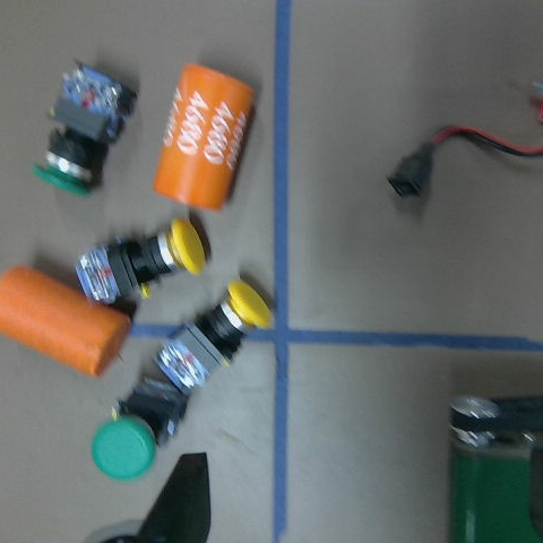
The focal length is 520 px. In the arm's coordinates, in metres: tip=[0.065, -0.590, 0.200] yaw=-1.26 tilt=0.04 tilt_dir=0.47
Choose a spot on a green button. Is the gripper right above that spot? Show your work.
Green button: pixel (123, 444)
Where the gripper would land: (346, 331)
Error right in the image ≈ -0.133 m
Error up in the image ≈ -0.051 m
Image right, in the arm's axes = (cos(yaw), sin(yaw)) = (cos(-1.26), sin(-1.26)) = (0.306, -0.952)
Image up, in the arm's axes = (-sin(yaw), cos(yaw)) = (0.952, 0.306)
Move = error right × image right + error up × image up = -0.133 × (0.306, -0.952) + (-0.051) × (0.952, 0.306) = (-0.089, 0.111) m
Goal = tip + move = (0.065, -0.590) + (-0.089, 0.111) = (-0.024, -0.479) m
Length of the move = √((-0.089)² + 0.111²) = 0.142 m
Lined up (within 0.02 m)? 0.142 ≥ 0.02, so no
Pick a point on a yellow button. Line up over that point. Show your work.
Yellow button: pixel (247, 304)
Where the gripper would land: (346, 331)
Error right in the image ≈ -0.064 m
Error up in the image ≈ 0.025 m
Image right, in the arm's axes = (cos(yaw), sin(yaw)) = (cos(-1.26), sin(-1.26)) = (0.306, -0.952)
Image up, in the arm's axes = (-sin(yaw), cos(yaw)) = (0.952, 0.306)
Move = error right × image right + error up × image up = -0.064 × (0.306, -0.952) + 0.025 × (0.952, 0.306) = (0.004, 0.069) m
Goal = tip + move = (0.065, -0.590) + (0.004, 0.069) = (0.069, -0.521) m
Length of the move = √(0.004² + 0.069²) = 0.069 m
Lined up before the move (within 0.02 m)? 0.069 ≥ 0.02, so no
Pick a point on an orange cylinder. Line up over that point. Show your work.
Orange cylinder: pixel (212, 102)
Where the gripper would land: (346, 331)
Error right in the image ≈ -0.078 m
Error up in the image ≈ 0.149 m
Image right, in the arm's axes = (cos(yaw), sin(yaw)) = (cos(-1.26), sin(-1.26)) = (0.306, -0.952)
Image up, in the arm's axes = (-sin(yaw), cos(yaw)) = (0.952, 0.306)
Move = error right × image right + error up × image up = -0.078 × (0.306, -0.952) + 0.149 × (0.952, 0.306) = (0.118, 0.120) m
Goal = tip + move = (0.065, -0.590) + (0.118, 0.120) = (0.183, -0.470) m
Length of the move = √(0.118² + 0.120²) = 0.168 m
Lined up before the move (within 0.02 m)? 0.168 ≥ 0.02, so no
